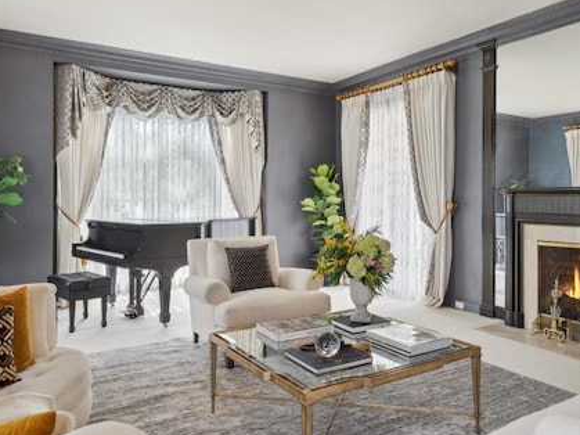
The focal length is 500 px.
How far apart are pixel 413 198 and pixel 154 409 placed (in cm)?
403

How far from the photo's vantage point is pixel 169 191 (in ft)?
22.6

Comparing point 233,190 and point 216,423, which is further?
point 233,190

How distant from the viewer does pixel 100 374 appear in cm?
370

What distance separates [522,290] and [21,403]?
14.1ft

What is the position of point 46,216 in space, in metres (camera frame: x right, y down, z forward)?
(-2.65, -0.01, 5.82)

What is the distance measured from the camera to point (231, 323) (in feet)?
12.4

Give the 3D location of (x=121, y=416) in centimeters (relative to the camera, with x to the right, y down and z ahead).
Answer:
(-95, 113, 297)

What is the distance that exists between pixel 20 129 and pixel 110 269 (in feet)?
5.83

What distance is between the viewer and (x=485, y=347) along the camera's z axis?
4.08 m

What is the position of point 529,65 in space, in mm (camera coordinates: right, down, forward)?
(2318, -1470, 4581)

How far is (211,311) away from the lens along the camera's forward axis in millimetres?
4026

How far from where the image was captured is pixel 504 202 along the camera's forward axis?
4.92 m

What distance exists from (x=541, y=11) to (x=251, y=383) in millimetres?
4025

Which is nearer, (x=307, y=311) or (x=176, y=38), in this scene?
(x=307, y=311)

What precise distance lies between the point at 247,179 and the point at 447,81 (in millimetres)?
3080

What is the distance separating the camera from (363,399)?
3034 millimetres

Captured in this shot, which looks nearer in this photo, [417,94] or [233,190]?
[417,94]

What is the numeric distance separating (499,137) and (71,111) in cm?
476

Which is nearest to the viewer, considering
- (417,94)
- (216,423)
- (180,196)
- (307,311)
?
(216,423)

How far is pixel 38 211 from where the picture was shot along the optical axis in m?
5.78

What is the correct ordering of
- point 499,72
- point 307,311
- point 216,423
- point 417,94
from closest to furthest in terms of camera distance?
point 216,423 → point 307,311 → point 499,72 → point 417,94

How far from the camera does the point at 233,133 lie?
711 centimetres
